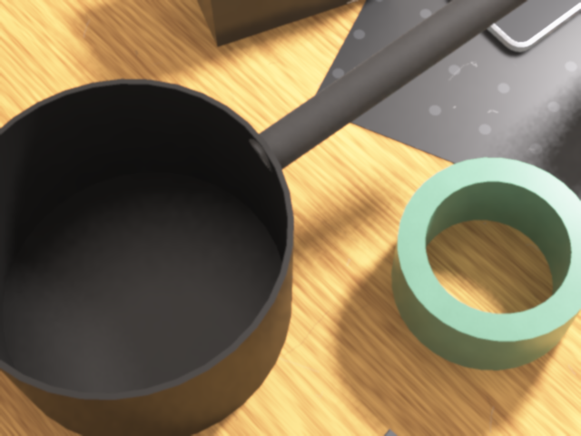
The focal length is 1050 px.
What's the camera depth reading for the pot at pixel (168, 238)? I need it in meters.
0.603 meters.
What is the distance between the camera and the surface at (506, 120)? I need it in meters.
The camera is 0.636 meters from the surface at (506, 120).
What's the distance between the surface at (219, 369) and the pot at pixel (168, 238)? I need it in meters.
Best guess: 0.138 meters.
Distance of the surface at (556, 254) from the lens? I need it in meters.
0.576 meters or so.
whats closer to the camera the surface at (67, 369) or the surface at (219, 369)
I'd say the surface at (219, 369).
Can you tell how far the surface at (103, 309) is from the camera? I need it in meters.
The camera is 0.584 meters from the surface at (103, 309).
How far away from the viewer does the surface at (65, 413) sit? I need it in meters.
0.509 meters.
